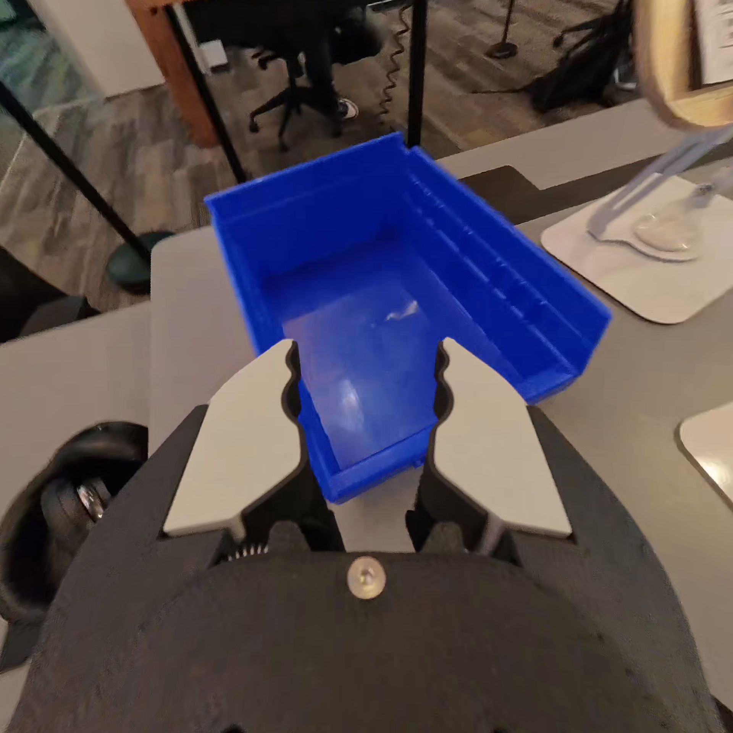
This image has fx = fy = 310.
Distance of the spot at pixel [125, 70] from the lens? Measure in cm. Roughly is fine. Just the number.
261
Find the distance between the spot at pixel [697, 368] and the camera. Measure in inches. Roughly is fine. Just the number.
11
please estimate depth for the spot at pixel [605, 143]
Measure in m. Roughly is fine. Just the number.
0.45
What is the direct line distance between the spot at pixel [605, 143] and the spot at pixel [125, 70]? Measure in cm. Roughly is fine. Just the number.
389
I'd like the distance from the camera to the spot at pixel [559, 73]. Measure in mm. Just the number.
1907
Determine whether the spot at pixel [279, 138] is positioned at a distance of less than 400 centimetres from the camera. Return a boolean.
True
